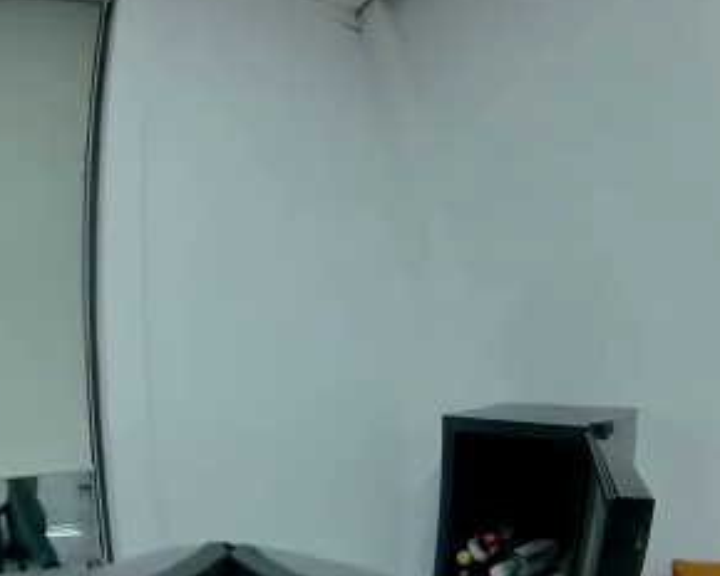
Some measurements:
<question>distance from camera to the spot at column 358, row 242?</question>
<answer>132 cm</answer>
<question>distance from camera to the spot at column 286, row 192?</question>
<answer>116 cm</answer>
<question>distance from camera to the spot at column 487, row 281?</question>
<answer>125 cm</answer>
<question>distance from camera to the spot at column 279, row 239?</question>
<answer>110 cm</answer>
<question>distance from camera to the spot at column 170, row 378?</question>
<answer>79 cm</answer>
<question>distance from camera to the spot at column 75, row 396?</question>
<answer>75 cm</answer>
